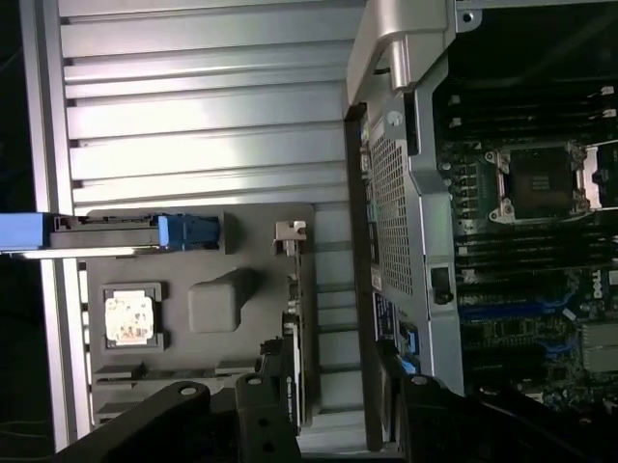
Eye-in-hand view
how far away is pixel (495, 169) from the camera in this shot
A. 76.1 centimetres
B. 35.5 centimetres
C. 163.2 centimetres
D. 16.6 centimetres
B
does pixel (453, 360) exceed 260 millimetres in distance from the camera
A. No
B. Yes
A
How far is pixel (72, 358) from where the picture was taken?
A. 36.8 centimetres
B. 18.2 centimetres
A
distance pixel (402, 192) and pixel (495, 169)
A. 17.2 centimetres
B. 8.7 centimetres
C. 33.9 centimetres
A
